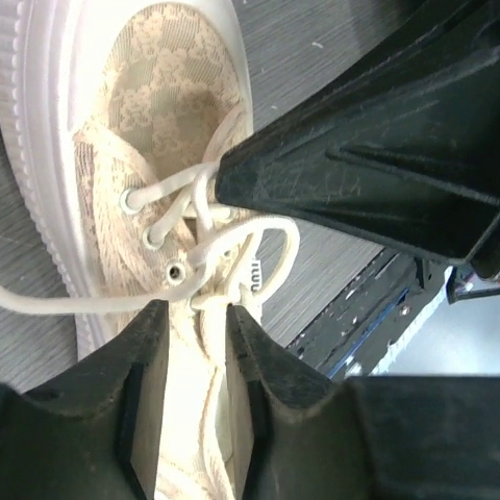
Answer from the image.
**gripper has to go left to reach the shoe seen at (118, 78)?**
Yes.

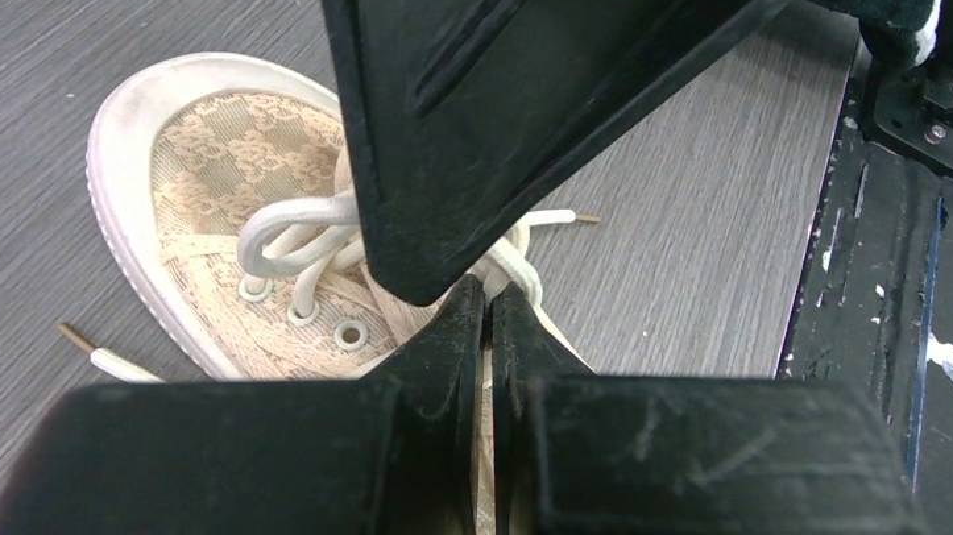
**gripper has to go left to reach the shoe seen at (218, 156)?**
Yes.

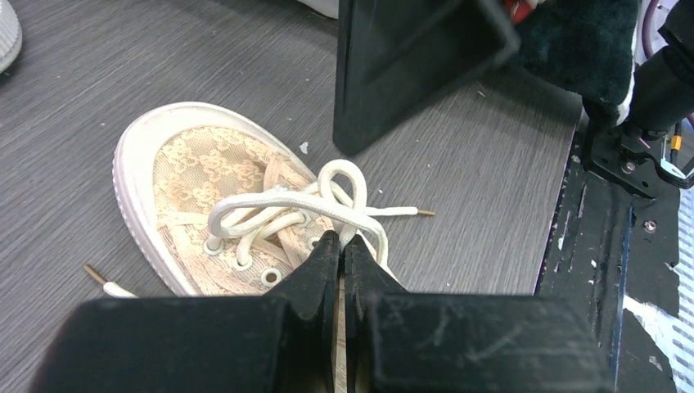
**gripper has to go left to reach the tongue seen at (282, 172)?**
Yes.

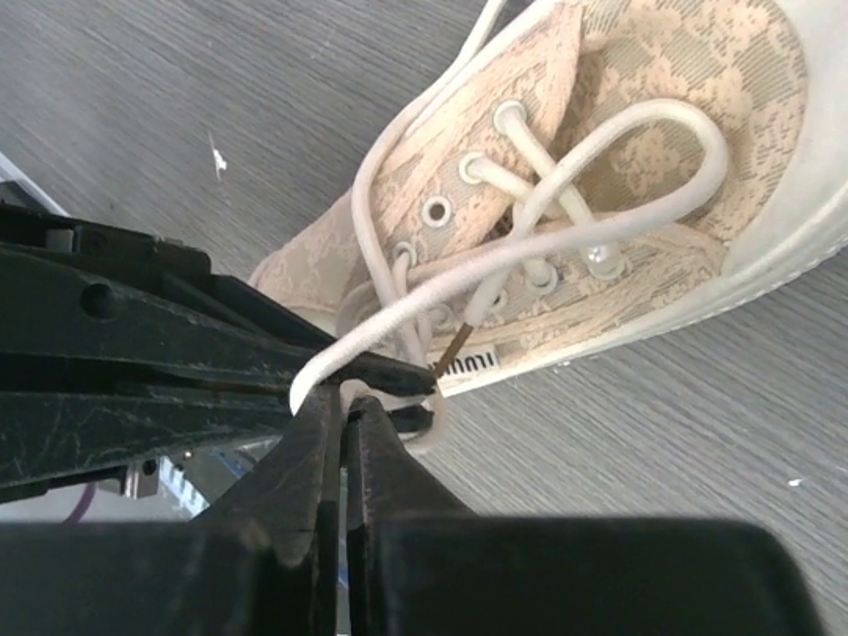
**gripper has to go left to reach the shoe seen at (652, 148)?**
No.

